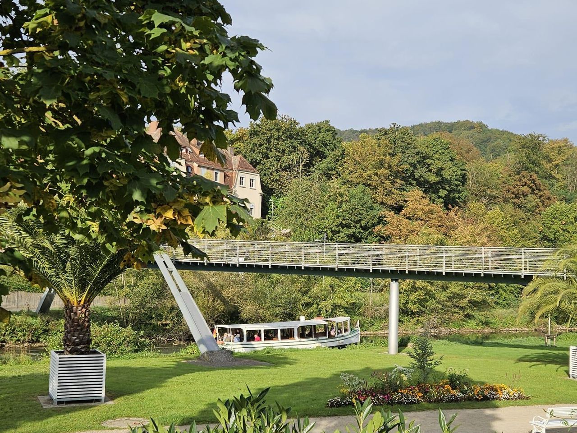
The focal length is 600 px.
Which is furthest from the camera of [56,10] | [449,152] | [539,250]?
[449,152]

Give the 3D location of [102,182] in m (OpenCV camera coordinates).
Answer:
(-1.24, -0.23, 4.03)

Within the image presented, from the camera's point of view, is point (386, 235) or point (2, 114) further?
point (386, 235)

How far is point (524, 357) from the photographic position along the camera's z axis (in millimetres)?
26188

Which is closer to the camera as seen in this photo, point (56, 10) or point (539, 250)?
point (56, 10)

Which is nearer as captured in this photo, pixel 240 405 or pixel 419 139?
pixel 240 405

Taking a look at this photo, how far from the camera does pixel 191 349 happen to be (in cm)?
2836

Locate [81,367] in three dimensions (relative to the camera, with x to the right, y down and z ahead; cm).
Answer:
(-459, 336, 1340)

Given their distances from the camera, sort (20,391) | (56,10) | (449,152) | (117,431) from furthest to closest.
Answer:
1. (449,152)
2. (20,391)
3. (117,431)
4. (56,10)

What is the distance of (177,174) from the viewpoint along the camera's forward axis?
4.82m

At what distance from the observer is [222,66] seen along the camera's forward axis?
3885mm

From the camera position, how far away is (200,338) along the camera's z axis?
973 inches

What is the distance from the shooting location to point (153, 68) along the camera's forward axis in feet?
13.2

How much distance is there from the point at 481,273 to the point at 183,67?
25.0 m

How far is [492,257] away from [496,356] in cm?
442

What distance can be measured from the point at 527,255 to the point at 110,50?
2752cm

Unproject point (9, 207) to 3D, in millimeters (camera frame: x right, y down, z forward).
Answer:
(-1705, -54, 3680)

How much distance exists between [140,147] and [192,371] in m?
16.9

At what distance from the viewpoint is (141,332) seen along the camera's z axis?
33.0 m

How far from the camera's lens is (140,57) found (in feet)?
13.2

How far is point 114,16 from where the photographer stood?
4008 mm

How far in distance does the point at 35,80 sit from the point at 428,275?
1041 inches

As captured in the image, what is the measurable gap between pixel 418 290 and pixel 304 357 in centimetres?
1822
